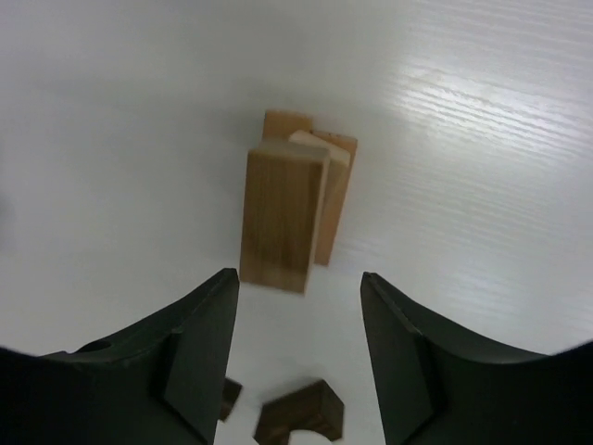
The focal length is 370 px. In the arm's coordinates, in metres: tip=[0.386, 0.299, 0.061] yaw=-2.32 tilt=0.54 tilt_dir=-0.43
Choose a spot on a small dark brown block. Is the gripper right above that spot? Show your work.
Small dark brown block: pixel (313, 408)
Going straight down, the gripper lands at: (299, 273)
Gap right in the picture ≈ 0.000 m
Gap up in the picture ≈ -0.130 m
Picture right, in the arm's axes = (cos(yaw), sin(yaw)) = (cos(-2.32), sin(-2.32)) = (-0.681, -0.732)
Picture up, in the arm's axes = (-sin(yaw), cos(yaw)) = (0.732, -0.681)
Move = gap right · picture right + gap up · picture up = 0.000 · (-0.681, -0.732) + (-0.130) · (0.732, -0.681) = (-0.095, 0.089) m
Goal = tip + move = (0.386, 0.299) + (-0.095, 0.089) = (0.291, 0.388) m
Distance to move = √((-0.095)² + 0.089²) = 0.130 m
Lined up (within 0.02 m)? 0.130 ≥ 0.02, so no
